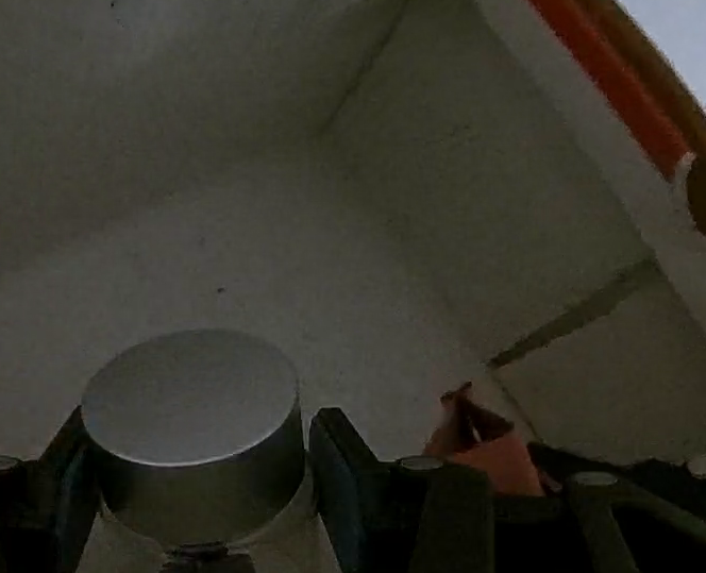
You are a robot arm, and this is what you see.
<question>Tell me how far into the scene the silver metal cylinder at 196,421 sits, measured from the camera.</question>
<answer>117 mm</answer>
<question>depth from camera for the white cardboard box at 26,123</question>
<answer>155 mm</answer>
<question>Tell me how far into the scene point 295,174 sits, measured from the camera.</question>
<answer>258 mm</answer>
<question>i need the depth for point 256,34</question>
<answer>186 mm</answer>
